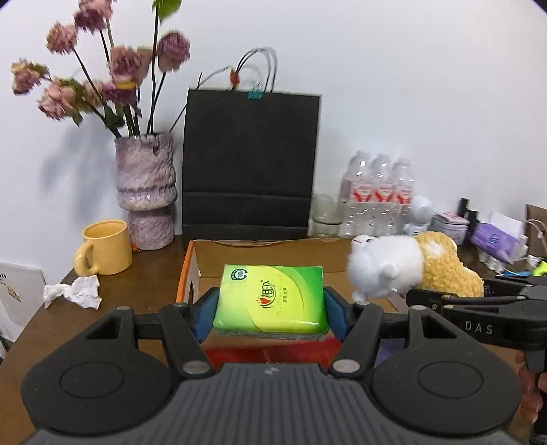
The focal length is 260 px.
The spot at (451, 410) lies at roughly 34 millimeters from the camera.
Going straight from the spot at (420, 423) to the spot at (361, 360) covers 28 millimeters.
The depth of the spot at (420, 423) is 34 millimeters.
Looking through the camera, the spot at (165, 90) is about 492 millimeters away.
